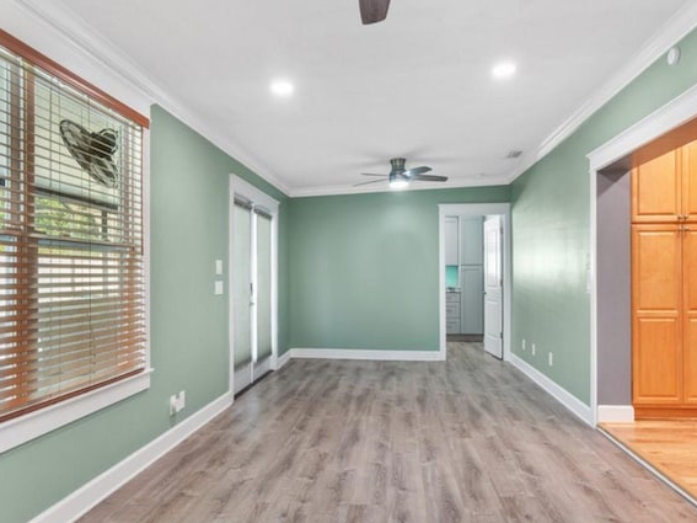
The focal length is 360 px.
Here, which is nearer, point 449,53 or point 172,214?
point 449,53

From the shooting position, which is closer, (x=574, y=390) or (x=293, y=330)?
(x=574, y=390)

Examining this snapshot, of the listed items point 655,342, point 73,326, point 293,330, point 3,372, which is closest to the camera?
point 3,372

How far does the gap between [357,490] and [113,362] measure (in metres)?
1.68

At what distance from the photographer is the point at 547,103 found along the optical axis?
2909mm

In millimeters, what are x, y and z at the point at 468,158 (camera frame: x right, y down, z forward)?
(1459, -1245, 4339)

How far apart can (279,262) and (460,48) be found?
3949mm

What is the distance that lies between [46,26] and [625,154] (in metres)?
3.56

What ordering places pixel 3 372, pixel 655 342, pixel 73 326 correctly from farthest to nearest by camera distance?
pixel 655 342 → pixel 73 326 → pixel 3 372

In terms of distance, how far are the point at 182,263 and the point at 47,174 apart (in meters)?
1.18

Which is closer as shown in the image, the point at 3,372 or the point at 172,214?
the point at 3,372

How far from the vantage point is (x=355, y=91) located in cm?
272

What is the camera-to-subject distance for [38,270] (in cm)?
188

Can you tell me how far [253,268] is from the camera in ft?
15.1

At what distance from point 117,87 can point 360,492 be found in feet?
9.55

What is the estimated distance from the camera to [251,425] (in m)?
3.23

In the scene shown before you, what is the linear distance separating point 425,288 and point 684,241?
10.3 ft

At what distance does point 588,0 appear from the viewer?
178 centimetres

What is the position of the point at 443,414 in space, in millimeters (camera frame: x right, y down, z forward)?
(893, 1431, 3363)

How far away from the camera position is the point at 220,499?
2159 mm

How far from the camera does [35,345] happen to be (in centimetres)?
184

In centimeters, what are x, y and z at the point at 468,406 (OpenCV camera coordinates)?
(120, 144, 353)

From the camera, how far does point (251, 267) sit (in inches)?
179
